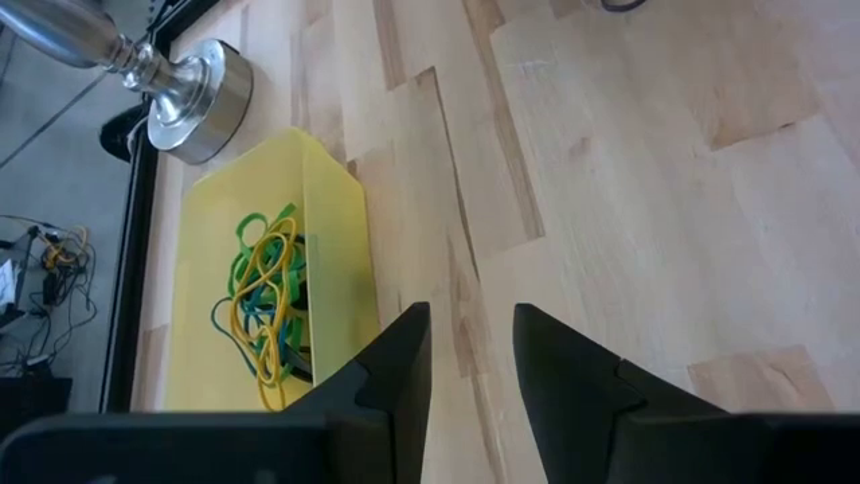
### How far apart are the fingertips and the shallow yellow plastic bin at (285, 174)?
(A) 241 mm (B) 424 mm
A

